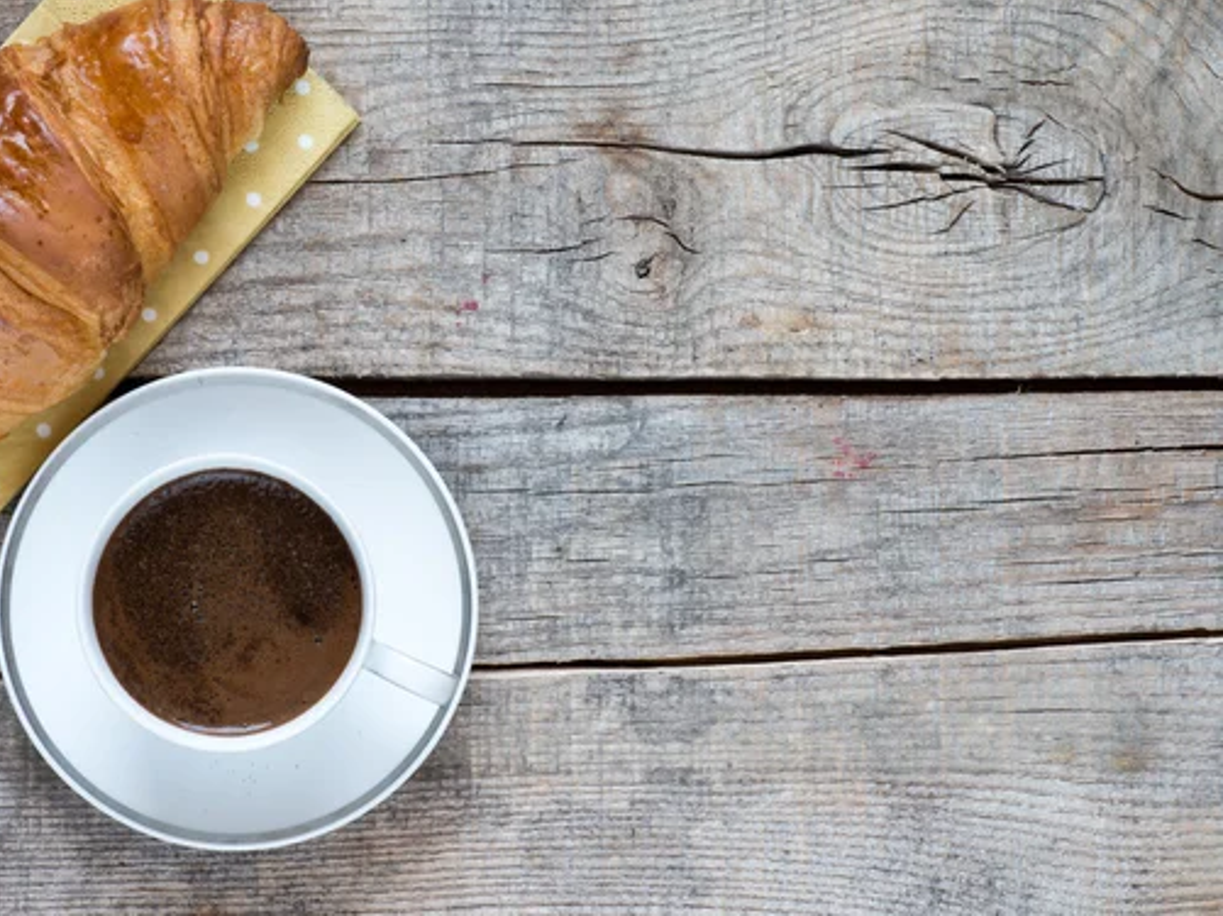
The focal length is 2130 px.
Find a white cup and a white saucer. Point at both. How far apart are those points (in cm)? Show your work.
White cup: at (360, 660), depth ≈ 62.5 cm
White saucer: at (372, 702), depth ≈ 63.8 cm
Difference across the image ≈ 1.4 cm
Depth difference = 63.8 - 62.5 = 1.3 cm
Total distance = √(difference across the image² + depth difference²) = √(1.4² + 1.3²) = 1.9 cm
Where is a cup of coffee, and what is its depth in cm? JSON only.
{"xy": [235, 607], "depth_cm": 62.8}
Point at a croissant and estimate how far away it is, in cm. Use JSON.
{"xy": [40, 228], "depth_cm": 59.8}
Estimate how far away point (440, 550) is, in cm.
63.6
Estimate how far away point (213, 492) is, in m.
0.628
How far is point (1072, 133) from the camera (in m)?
0.677
